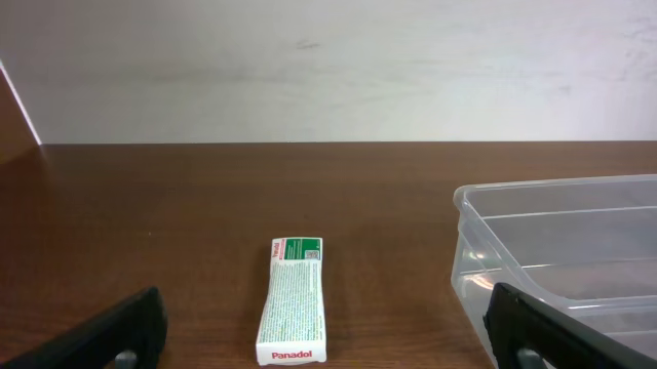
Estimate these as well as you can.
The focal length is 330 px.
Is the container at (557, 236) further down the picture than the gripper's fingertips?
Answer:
no
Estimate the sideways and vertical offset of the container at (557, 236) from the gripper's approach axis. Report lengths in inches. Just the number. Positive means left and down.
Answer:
(-8.8, 4.5)
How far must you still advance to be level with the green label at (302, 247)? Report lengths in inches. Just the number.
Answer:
7.6
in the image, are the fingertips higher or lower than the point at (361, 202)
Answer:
lower
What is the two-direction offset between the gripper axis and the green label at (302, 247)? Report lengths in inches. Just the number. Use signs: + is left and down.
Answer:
(1.0, 4.9)
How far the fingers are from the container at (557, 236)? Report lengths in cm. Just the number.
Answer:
31.9
